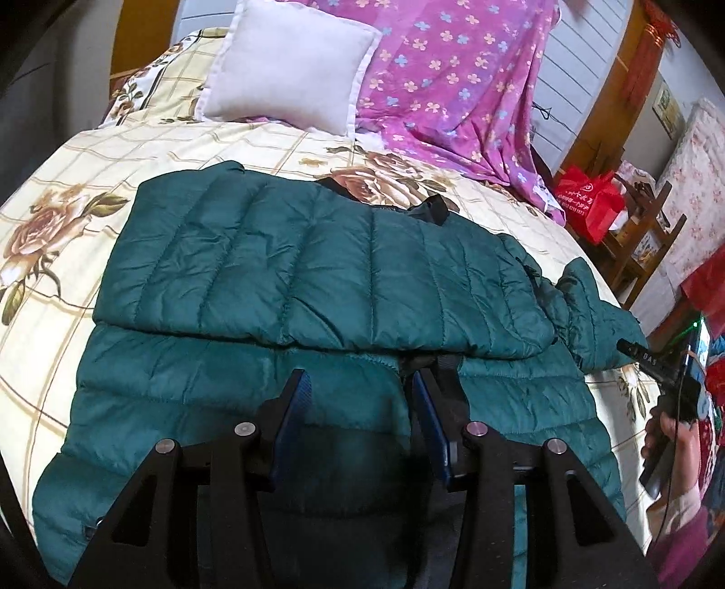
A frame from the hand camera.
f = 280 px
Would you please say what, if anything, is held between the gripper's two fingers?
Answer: Nothing appears to be held
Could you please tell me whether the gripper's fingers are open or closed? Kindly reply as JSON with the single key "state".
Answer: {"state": "open"}
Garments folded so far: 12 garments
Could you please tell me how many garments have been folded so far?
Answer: 12 garments
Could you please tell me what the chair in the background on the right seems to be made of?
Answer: The chair seems to be made of brown wood.
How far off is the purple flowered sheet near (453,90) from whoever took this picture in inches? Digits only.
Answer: 26.5
